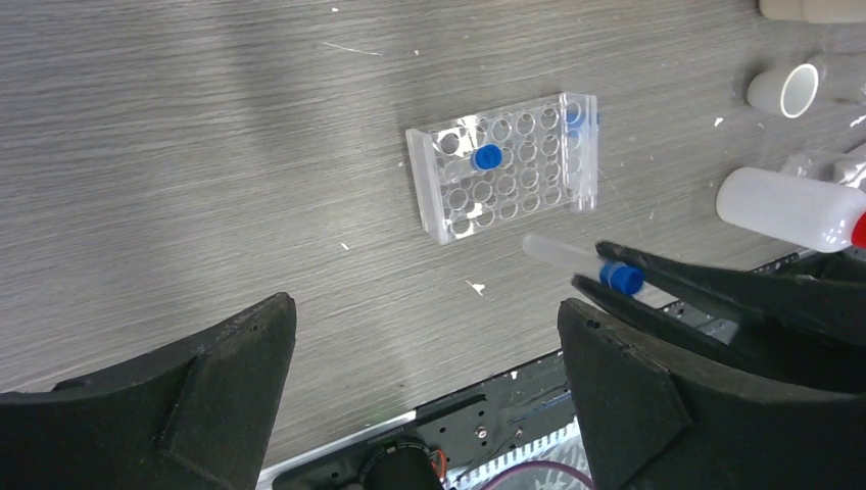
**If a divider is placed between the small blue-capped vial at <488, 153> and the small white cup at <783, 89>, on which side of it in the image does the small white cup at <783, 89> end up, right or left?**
right

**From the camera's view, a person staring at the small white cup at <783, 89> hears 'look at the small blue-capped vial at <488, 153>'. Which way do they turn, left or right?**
left

